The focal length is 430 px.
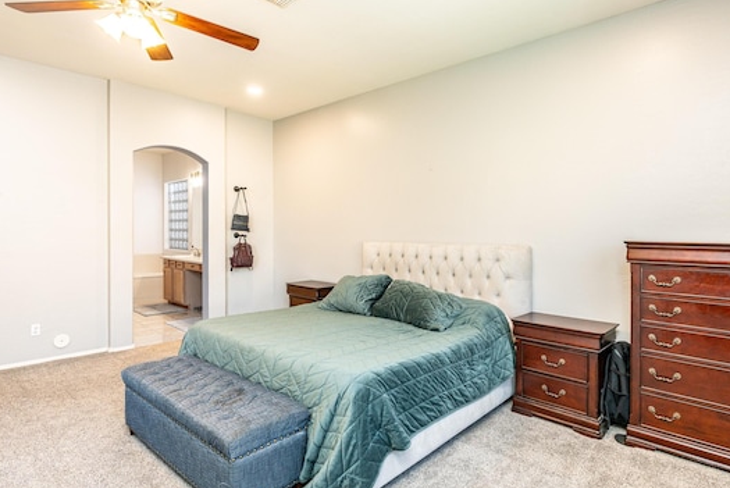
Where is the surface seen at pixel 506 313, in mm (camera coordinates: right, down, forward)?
(1185, 578, 3552)

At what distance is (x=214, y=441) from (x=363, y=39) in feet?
10.3

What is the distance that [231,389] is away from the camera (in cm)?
250

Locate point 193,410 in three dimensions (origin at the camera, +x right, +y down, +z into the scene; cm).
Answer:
(-87, 85, 226)

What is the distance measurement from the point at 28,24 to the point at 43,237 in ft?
6.49

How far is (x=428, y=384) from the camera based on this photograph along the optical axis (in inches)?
98.9

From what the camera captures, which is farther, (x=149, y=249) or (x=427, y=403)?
(x=149, y=249)

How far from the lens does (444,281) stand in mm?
4080

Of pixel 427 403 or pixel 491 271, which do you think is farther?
pixel 491 271

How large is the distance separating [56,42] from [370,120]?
9.58 feet

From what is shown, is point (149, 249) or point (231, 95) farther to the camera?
point (149, 249)

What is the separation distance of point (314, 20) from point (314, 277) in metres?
3.22

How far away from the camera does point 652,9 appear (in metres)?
2.96

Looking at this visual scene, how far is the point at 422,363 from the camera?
252 cm

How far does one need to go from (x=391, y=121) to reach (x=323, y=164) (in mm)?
1205

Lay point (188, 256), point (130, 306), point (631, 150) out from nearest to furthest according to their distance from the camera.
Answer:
point (631, 150), point (130, 306), point (188, 256)

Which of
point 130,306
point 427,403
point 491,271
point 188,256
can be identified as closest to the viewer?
point 427,403

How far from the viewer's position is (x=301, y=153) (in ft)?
19.2

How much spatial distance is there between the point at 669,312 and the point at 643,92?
1.57 m

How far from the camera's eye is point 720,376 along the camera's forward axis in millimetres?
2363

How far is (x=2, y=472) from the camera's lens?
98.9 inches

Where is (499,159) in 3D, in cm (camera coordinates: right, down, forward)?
(120, -75, 379)

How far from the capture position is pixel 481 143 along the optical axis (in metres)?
3.92
